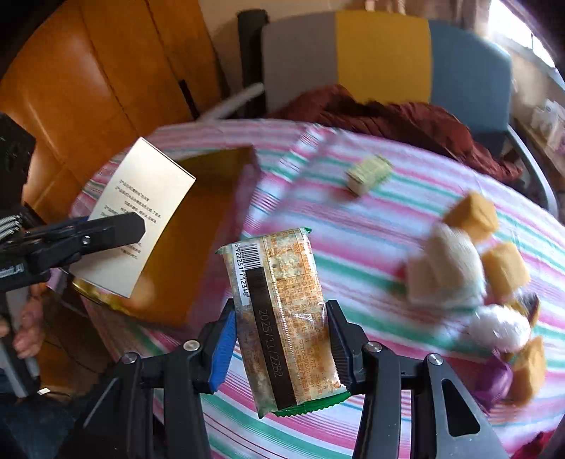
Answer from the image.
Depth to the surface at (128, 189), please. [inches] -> Approximately 4.2 in.
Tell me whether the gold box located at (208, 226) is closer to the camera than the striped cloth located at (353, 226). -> No
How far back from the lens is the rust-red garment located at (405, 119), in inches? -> The camera is 14.8 in from the rust-red garment located at (405, 119).
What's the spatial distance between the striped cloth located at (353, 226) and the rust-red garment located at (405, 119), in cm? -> I'd say 35.4 cm.
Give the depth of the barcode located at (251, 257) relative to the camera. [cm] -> Maybe 11.6 cm.
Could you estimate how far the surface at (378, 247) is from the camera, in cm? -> Maybe 23.5 cm.
